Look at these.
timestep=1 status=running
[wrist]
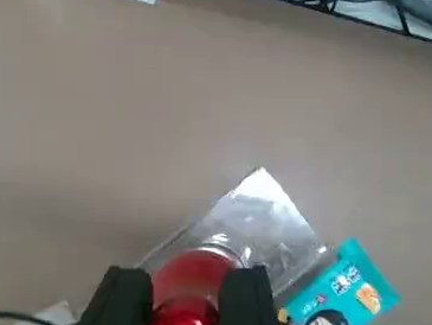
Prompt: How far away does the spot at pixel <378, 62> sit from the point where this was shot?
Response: 19.3 in from the camera.

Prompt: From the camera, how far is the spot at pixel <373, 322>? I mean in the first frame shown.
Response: About 18.1 in.

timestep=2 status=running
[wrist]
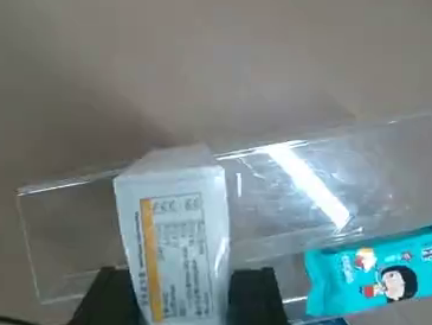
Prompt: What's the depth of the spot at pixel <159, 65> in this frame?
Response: Somewhere near 17.4 in.

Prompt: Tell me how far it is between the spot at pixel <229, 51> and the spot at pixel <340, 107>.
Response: It comes to 4.9 in.

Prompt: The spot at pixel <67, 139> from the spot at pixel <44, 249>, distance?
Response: Somewhere around 6.3 in.

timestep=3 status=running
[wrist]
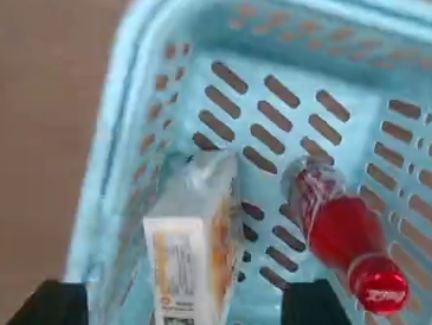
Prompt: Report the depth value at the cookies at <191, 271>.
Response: Close to 9.5 in.

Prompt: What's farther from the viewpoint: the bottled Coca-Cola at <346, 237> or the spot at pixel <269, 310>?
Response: The spot at pixel <269, 310>, I'd say.

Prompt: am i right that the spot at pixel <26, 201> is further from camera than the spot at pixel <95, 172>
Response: yes

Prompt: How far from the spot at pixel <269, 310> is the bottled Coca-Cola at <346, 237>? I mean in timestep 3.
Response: Around 7.8 in.

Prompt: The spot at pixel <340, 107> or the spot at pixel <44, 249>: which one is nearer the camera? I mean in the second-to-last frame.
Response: It's the spot at pixel <44, 249>.

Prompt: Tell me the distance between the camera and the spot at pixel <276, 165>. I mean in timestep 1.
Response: 19.0 in or so.

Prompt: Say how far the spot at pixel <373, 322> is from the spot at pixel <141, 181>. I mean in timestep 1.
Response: approx 10.8 in

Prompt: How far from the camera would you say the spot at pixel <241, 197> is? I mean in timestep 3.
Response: The spot at pixel <241, 197> sits about 16.7 in away.

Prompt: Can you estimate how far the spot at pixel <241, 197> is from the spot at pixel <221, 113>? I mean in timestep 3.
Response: Somewhere around 3.2 in.

